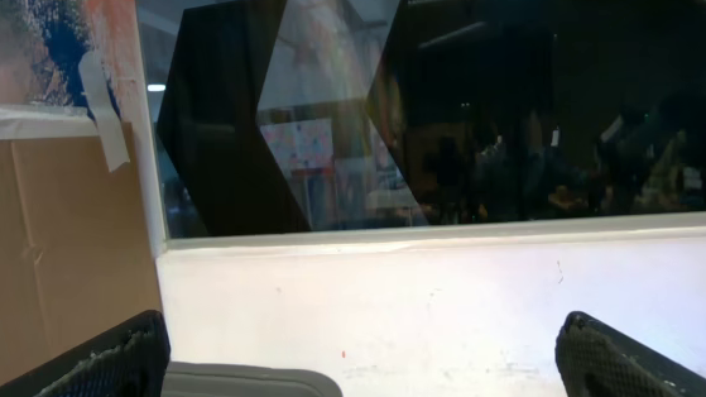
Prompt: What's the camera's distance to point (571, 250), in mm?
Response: 612 millimeters

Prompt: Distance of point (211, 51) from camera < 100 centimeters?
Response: yes

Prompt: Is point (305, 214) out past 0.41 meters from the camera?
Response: yes

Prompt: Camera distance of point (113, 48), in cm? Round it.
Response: 69 centimeters

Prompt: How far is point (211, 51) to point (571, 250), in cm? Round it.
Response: 68 centimeters

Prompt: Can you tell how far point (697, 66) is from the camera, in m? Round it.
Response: 0.58 meters

